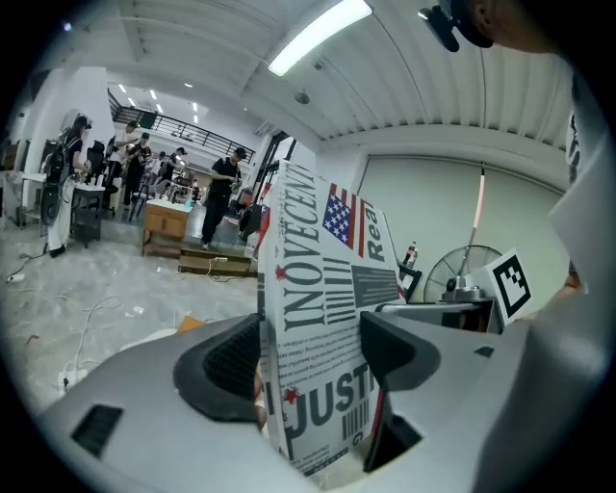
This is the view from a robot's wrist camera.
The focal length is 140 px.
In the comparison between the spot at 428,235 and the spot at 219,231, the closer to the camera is the spot at 428,235.
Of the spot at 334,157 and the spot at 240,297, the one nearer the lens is the spot at 240,297.
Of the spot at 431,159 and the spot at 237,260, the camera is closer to the spot at 431,159.
